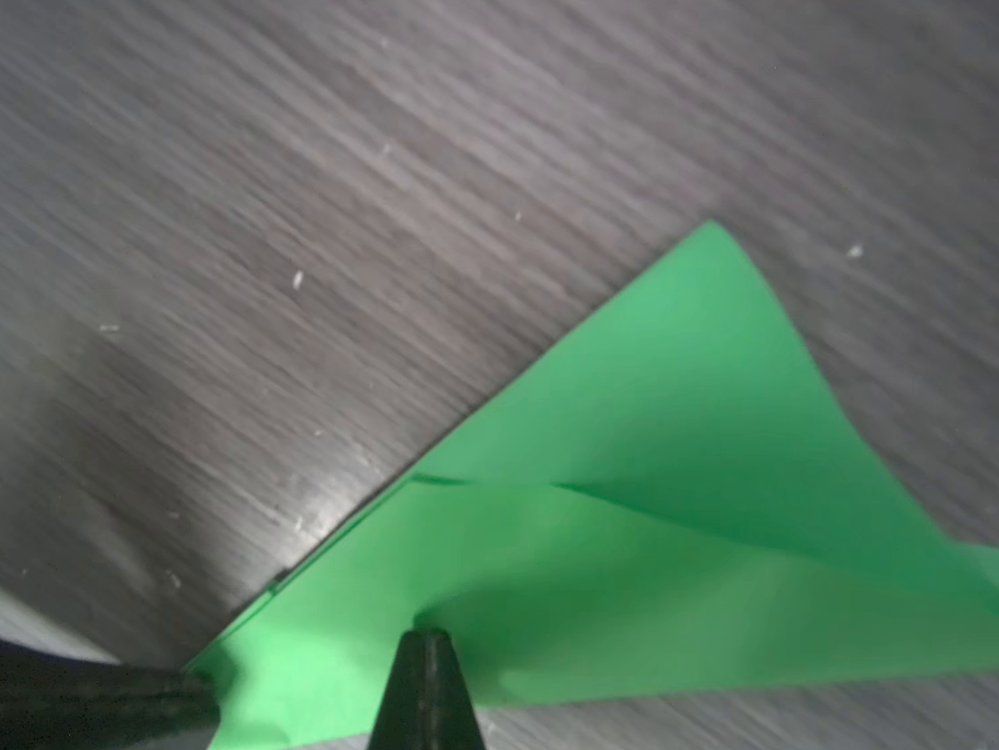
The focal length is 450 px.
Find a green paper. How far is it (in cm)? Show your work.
Pixel: (658, 530)
Edges: (604, 306), (650, 694)
Apparent size = sqrt((650 - 604)^2 + (694 - 306)^2) = 391 px
Actual size: about 7.2 cm
Distance = focal length * actual size / apparent size = 450 * 7.2 / 391 = 8.3 cm
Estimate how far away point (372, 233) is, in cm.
8.2
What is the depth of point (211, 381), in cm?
9.2
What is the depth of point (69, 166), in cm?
8.8
